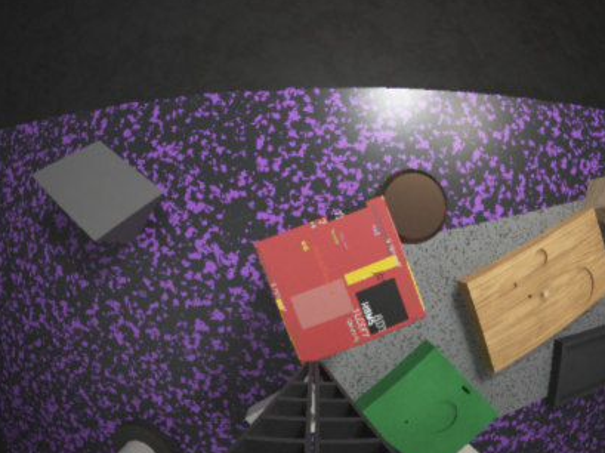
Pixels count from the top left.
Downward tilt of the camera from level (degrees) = 87
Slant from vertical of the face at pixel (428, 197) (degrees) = 90
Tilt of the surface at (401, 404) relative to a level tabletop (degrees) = 0
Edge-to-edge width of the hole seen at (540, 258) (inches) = 0.8
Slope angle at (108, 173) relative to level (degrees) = 49
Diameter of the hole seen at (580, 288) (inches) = 2.1
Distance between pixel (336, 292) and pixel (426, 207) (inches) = 3.8
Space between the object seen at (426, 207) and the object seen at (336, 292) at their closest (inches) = 0.2
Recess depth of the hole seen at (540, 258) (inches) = 0.2
